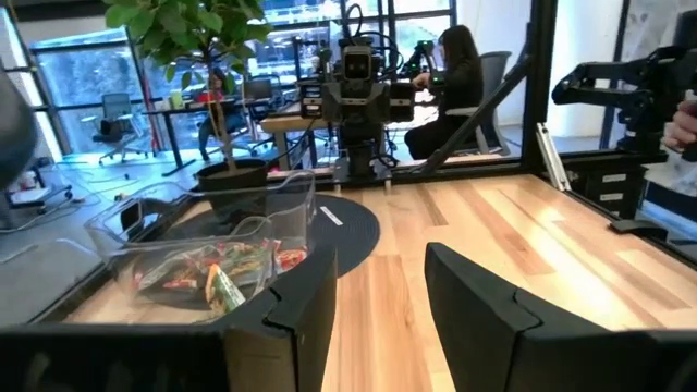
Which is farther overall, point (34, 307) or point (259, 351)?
point (34, 307)

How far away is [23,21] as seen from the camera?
4216 millimetres

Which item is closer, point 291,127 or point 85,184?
point 291,127

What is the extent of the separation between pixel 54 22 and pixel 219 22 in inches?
213.54

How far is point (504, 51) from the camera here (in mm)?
2382

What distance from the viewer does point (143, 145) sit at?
4624mm

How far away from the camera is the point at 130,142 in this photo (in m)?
4.581

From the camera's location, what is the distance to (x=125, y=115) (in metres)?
4.517

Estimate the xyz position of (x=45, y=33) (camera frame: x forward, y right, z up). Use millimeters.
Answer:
(4259, -3724, 2032)

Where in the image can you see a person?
[452, 76]

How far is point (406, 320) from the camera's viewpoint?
358 mm

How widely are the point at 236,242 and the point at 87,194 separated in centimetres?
402.3

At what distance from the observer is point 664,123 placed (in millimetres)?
688

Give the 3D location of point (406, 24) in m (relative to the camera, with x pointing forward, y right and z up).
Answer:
(4.226, 0.671, 2.113)

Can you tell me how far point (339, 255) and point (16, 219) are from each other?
12.890ft

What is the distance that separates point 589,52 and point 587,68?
2.767m

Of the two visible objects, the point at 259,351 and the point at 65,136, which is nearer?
the point at 259,351

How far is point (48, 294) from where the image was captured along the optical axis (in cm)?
42.4
